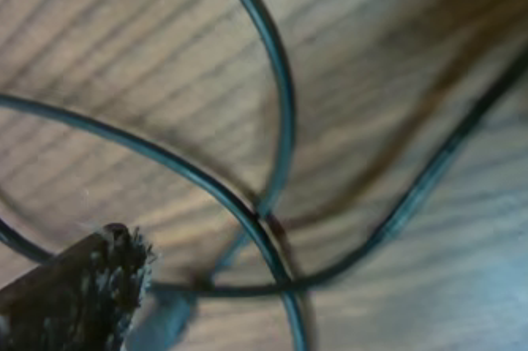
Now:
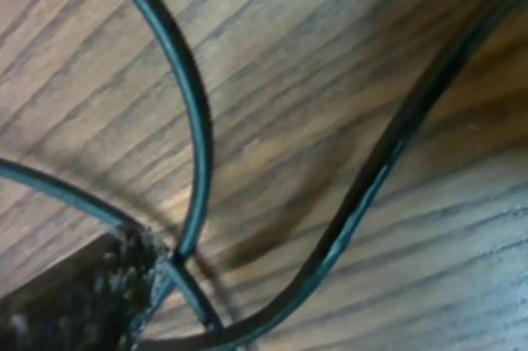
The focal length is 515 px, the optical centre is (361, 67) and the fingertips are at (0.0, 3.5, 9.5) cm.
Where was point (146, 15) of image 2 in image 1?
[254, 20]
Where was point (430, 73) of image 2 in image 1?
[484, 87]
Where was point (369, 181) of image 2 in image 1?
[424, 167]
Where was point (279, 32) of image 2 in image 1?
[364, 44]
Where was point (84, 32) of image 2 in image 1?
[194, 28]
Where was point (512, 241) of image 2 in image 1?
out of view
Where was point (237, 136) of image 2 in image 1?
[317, 124]
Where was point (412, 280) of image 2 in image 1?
[452, 250]
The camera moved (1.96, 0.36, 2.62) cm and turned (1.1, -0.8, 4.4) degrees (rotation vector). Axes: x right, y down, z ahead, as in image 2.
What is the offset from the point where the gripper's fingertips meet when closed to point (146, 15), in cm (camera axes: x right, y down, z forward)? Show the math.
In image 1: (254, 20)
Lens distortion: small
Without the rotation = (254, 20) rotated by (-1.1, 0.8, -4.4) degrees = (259, 38)
Shift in x = 259 − 146 = 113 px
Pixels from centre = 259 − 361 = -102 px
Depth = (focal length × move right − pixels from centre × move ahead) ÷ shift = (515 × 1.96 − (-102) × 2.62) ÷ 113 = (1009.4 − (-267.24)) ÷ 113 = 1276.64 ÷ 113 = 11.3 cm
Right of the camera = (x − centre x) × depth ÷ focal length = (146 − 361) × 11.3 ÷ 515 = -4.7 cm
Down from the camera = (y − centre y) × depth ÷ focal length = (15 − 67) × 11.3 ÷ 515 = -1.1 cm
Offset = (right, down, depth) − fingertips = (-4.7, -1.1, 11.3) − (0.0, 3.5, 9.5) = (-4.7, -4.6, 1.8) cm
Would closing now pinch that exact spot? no
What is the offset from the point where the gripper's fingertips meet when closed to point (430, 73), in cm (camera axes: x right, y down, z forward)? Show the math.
In image 1: (484, 87)
Lens distortion: small
Without the rotation = (484, 87) rotated by (-1.1, 0.8, -4.4) degrees = (493, 87)
Shift in x = 493 − 430 = 63 px
Pixels from centre = 493 − 361 = 132 px
Depth = (focal length × move right − pixels from centre × move ahead) ÷ shift = (515 × 1.96 − 132 × 2.62) ÷ 63 = (1009.4 − 345.84) ÷ 63 = 663.56 ÷ 63 = 10.5 cm
Right of the camera = (x − centre x) × depth ÷ focal length = (430 − 361) × 10.5 ÷ 515 = 1.4 cm
Down from the camera = (y − centre y) × depth ÷ focal length = (73 − 67) × 10.5 ÷ 515 = 0.1 cm
Offset = (right, down, depth) − fingertips = (1.4, 0.1, 10.5) − (0.0, 3.5, 9.5) = (1.4, -3.4, 1.0) cm
Would closing now pinch that exact spot? no
